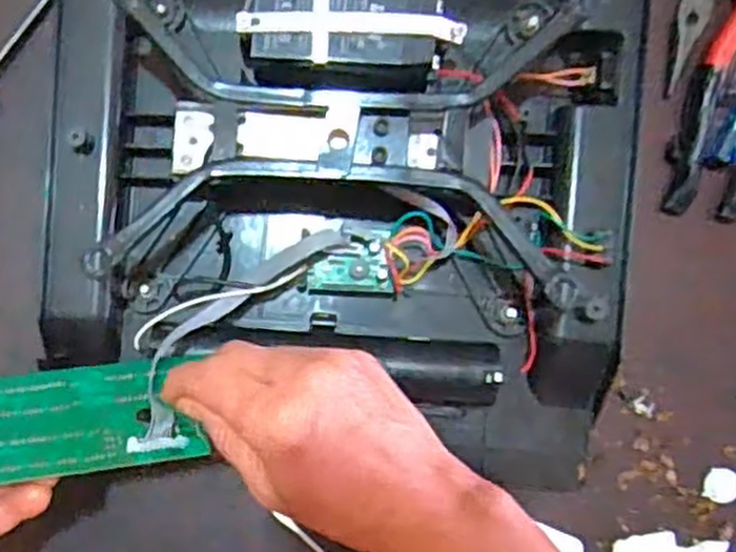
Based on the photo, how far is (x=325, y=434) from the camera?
1.107 feet

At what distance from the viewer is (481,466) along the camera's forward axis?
0.502 m

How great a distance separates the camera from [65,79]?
1.548 feet

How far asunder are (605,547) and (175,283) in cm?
31.4

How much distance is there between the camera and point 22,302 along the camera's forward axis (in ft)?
1.640

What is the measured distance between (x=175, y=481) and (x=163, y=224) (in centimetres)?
16.6

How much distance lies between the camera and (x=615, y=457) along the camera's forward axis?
1.718 feet

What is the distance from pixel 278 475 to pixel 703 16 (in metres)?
0.384

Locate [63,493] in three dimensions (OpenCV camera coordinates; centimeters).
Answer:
(-19.9, 14.2, 49.3)

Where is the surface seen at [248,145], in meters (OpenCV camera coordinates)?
(-0.067, -0.070, 0.443)

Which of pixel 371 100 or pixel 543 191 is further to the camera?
pixel 543 191

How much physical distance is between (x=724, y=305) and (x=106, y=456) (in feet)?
1.259

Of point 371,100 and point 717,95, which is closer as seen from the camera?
point 371,100

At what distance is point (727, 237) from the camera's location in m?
0.534

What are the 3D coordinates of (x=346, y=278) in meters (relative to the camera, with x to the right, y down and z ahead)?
(-0.015, 0.002, 0.477)

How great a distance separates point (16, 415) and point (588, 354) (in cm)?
31.9

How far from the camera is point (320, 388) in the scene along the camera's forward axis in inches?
13.61

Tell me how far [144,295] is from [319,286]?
0.109 meters

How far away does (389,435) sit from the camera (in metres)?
0.357

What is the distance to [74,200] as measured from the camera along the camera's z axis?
46.5 centimetres
